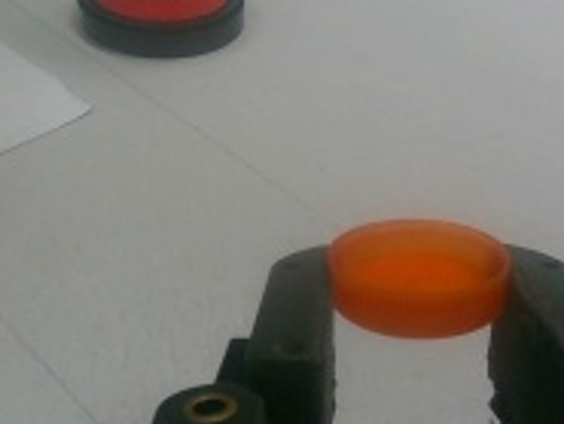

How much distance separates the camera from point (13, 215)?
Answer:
20.8 cm.
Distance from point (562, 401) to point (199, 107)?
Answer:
20.3 cm.
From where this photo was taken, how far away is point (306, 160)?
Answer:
23.4 cm.
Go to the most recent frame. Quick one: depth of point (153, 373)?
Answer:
16.7 cm.
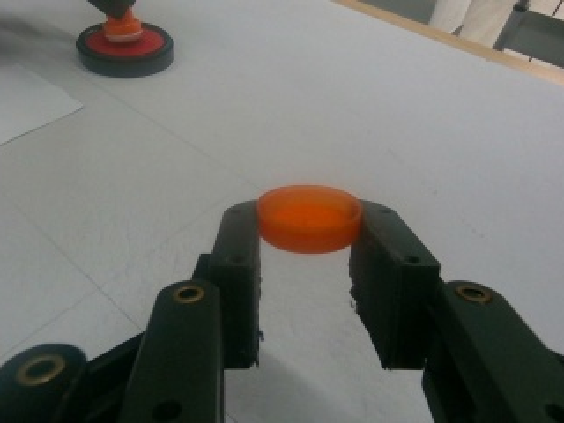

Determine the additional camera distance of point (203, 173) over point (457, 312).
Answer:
14.4 cm.
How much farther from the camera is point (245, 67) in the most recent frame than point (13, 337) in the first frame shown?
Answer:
12.4 cm.
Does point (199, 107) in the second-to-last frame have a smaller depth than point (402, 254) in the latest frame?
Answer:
Nope.
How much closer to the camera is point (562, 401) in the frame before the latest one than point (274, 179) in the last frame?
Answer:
14.2 cm.
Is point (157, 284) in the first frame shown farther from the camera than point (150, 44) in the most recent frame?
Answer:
Nope.
